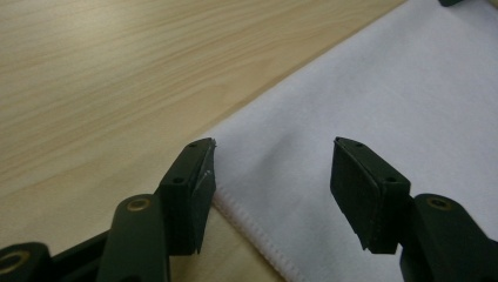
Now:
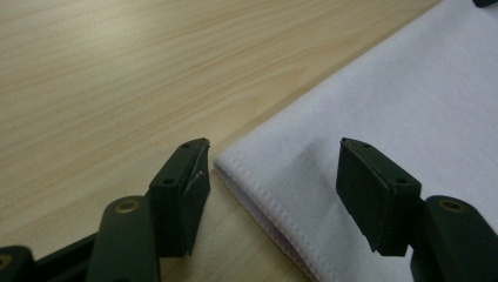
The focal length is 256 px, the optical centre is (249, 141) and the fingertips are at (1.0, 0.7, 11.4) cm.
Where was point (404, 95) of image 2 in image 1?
[365, 90]
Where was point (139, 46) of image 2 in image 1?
[114, 36]
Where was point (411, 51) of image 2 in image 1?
[374, 48]
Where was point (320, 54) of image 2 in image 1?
[288, 46]
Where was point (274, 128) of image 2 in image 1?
[236, 124]
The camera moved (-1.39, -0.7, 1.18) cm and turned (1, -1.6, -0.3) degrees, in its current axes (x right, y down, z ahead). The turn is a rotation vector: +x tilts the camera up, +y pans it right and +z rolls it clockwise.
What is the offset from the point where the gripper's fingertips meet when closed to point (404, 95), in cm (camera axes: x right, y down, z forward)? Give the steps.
In image 1: (365, 90)
Lens distortion: small
Without the rotation = (365, 90) rotated by (-1, 1.6, 0.3) degrees = (374, 95)
Shift in x = 374 - 404 = -30 px
Pixels from centre = 374 - 249 = 125 px
Depth = (focal length · move right - pixels from centre · move ahead) / shift = (256 · (-1.39) - 125 · 1.18) / (-30) = (-355.84 - 147.5) / (-30) = -503.34 / (-30) = 16.8 cm
Right of the camera = (x - centre x) · depth / focal length = (404 - 249) · 16.8 / 256 = 10.2 cm
Down from the camera = (y - centre y) · depth / focal length = (95 - 141) · 16.8 / 256 = -3.0 cm
From the fingertips = (right, down, depth) - fingertips = (10.2, -3.0, 16.8) - (1.0, 0.7, 11.4) = (9.2, -3.7, 5.4) cm
Between the fingers? no
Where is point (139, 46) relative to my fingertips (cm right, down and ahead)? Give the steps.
In image 1: (114, 36)
Lens distortion: small
Without the rotation = (114, 36) rotated by (-1, 1.6, 0.3) degrees = (124, 42)
Shift in x = 124 - 139 = -15 px
Pixels from centre = 124 - 249 = -125 px
Depth = (focal length · move right - pixels from centre · move ahead) / shift = (256 · (-1.39) - (-125) · 1.18) / (-15) = (-355.84 - (-147.5)) / (-15) = -208.34 / (-15) = 13.9 cm
Right of the camera = (x - centre x) · depth / focal length = (139 - 249) · 13.9 / 256 = -6.0 cm
Down from the camera = (y - centre y) · depth / focal length = (46 - 141) · 13.9 / 256 = -5.2 cm
From the fingertips = (right, down, depth) - fingertips = (-6.0, -5.2, 13.9) - (1.0, 0.7, 11.4) = (-7.0, -5.9, 2.5) cm
Between the fingers? no
